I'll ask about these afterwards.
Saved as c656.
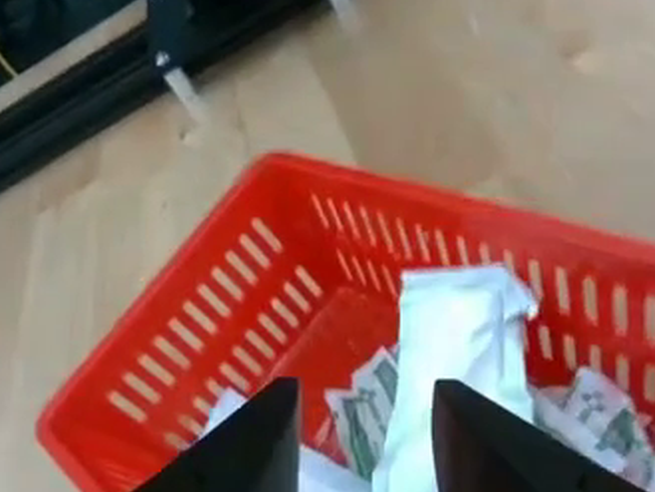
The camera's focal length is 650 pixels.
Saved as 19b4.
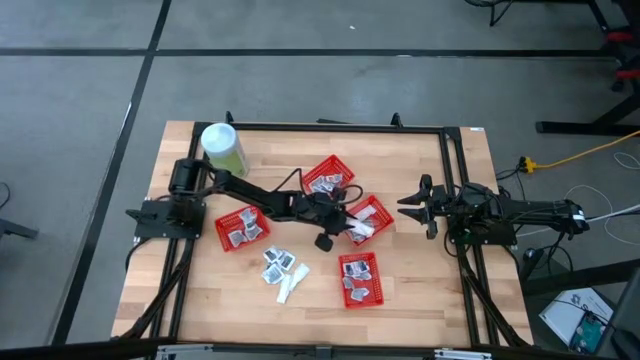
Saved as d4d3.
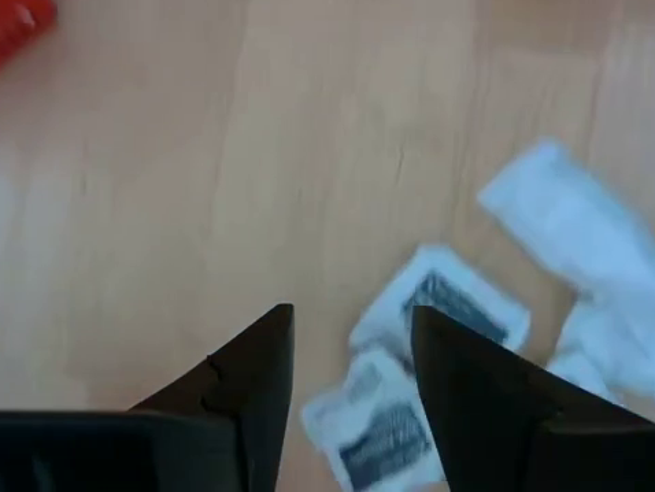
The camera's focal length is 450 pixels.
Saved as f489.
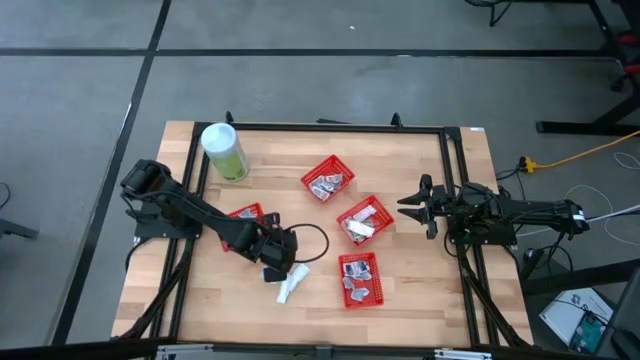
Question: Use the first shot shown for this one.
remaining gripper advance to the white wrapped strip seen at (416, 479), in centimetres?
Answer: Roughly 3.7 cm.

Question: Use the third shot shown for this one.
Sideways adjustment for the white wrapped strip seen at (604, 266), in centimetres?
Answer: Right: 10.9 cm.

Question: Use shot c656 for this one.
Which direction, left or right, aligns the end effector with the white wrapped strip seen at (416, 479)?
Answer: Right.

